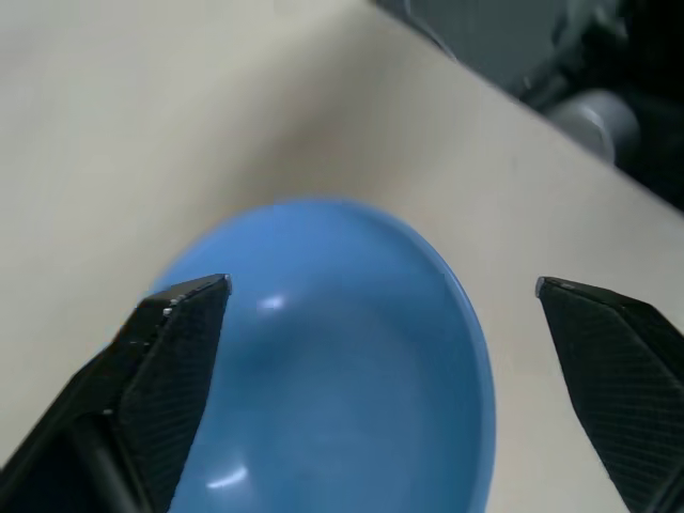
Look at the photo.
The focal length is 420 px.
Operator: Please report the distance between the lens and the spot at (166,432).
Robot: Roughly 6.7 cm.
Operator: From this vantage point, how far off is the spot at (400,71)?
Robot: Somewhere near 25.9 cm.
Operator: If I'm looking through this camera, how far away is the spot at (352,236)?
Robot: Approximately 18.3 cm.
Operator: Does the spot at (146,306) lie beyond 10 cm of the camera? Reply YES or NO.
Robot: NO
